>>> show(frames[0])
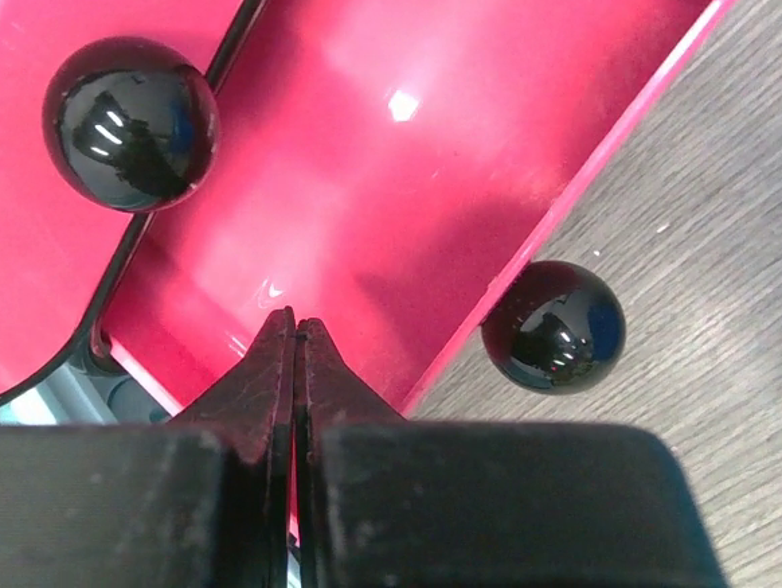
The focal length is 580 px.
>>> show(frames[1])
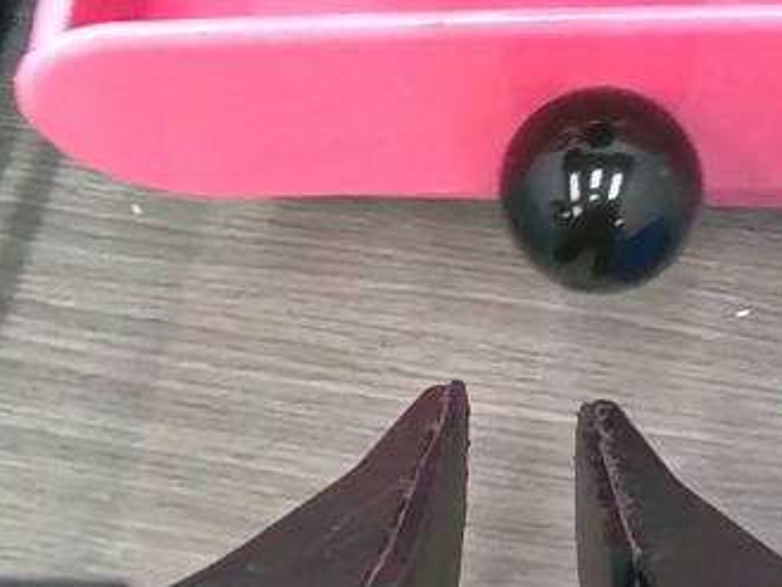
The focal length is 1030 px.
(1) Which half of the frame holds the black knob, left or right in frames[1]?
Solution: right
